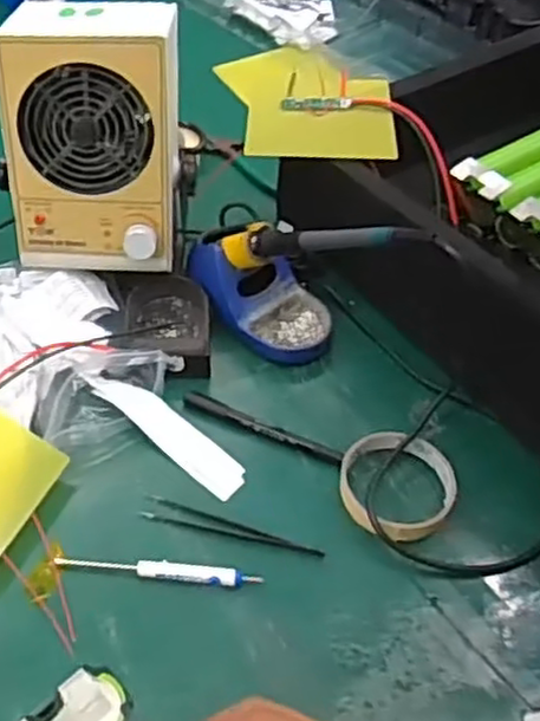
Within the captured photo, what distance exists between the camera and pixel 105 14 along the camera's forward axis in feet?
1.993

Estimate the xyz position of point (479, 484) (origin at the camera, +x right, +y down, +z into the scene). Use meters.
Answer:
(0.150, 0.089, 0.637)

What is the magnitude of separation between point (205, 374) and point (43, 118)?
0.837ft

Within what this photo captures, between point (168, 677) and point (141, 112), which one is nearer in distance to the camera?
point (168, 677)

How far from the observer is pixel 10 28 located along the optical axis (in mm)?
583

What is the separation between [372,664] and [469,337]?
0.854ft

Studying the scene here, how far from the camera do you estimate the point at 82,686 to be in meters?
0.383

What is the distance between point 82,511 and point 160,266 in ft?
0.736

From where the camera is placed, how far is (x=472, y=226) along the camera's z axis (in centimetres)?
74.4

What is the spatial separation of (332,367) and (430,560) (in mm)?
180

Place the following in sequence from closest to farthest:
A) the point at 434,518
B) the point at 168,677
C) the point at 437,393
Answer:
1. the point at 168,677
2. the point at 434,518
3. the point at 437,393

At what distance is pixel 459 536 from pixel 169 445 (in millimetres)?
221

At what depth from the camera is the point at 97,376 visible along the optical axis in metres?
0.653

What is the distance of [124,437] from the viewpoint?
2.076 feet

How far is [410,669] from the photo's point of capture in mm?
543

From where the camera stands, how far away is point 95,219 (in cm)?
66.4

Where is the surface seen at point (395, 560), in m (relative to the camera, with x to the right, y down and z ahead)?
(0.082, 0.137, 0.587)

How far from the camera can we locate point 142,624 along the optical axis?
54.4 centimetres

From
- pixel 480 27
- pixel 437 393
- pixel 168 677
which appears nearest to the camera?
pixel 168 677

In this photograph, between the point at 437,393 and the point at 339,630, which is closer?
the point at 339,630

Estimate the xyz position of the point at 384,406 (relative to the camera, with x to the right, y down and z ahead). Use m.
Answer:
(0.089, 0.035, 0.681)

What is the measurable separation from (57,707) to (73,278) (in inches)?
16.13

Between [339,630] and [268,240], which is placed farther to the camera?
[268,240]
